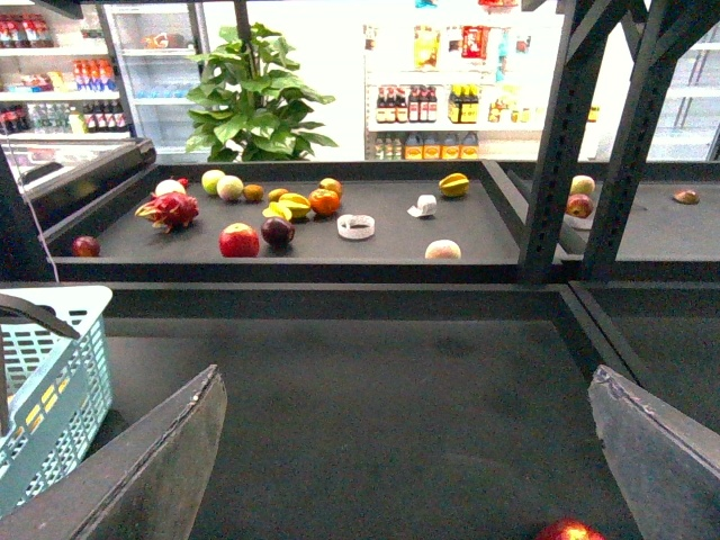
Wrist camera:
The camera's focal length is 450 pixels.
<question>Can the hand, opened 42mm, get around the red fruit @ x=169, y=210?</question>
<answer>no</answer>
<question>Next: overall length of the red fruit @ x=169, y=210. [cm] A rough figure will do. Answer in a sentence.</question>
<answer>The span of the red fruit @ x=169, y=210 along its longest direction is 14cm.</answer>
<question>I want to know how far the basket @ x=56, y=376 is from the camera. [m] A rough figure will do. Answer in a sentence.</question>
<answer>From where the picture was taken, the basket @ x=56, y=376 is about 0.50m away.</answer>
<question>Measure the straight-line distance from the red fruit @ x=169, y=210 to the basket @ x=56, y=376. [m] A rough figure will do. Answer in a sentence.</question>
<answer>distance from the red fruit @ x=169, y=210 to the basket @ x=56, y=376 is roughly 0.83m</answer>
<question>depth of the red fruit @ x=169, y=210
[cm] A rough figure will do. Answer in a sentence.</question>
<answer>The red fruit @ x=169, y=210 lies at roughly 126cm from the camera.</answer>
